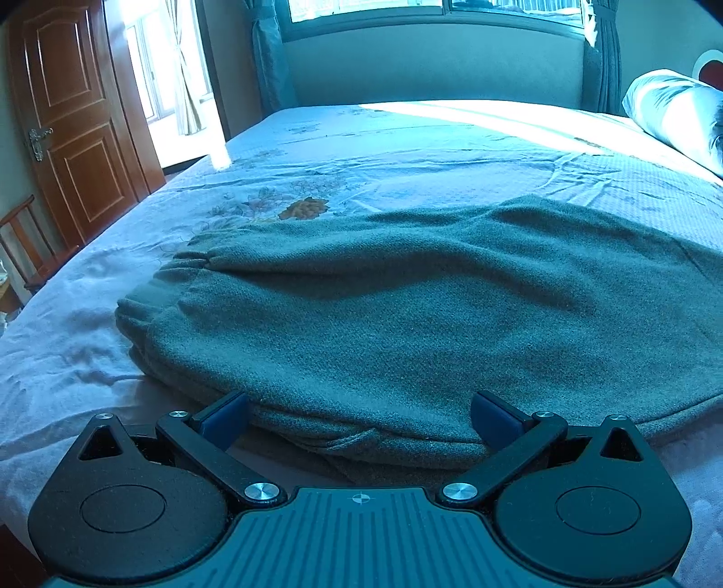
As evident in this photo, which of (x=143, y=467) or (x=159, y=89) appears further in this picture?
(x=159, y=89)

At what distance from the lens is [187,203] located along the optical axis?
466 millimetres

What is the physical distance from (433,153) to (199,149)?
345.2cm

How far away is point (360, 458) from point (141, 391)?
0.550 ft

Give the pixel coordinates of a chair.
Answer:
(22, 244)

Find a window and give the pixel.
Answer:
[433, 9]

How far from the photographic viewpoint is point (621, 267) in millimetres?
206

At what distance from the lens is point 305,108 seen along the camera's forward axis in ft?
3.744

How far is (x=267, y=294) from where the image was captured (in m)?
0.216

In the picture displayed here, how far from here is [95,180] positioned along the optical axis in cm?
142.9

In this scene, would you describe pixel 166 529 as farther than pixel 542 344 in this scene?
No

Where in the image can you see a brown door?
[76, 121]

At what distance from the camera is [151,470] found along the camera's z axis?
60 millimetres

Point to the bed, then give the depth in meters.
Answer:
(406, 149), 0.514 meters

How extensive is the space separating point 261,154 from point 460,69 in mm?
1258

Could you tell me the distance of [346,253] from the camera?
228 mm

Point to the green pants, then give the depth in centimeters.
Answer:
[406,316], 19.7 centimeters

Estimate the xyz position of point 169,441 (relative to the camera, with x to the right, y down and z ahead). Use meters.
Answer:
(-0.053, 0.035, 0.078)

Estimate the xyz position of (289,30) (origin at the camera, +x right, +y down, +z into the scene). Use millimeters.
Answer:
(-363, -1433, 1234)

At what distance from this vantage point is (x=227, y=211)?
1.383ft

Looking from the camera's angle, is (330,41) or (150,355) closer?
(150,355)
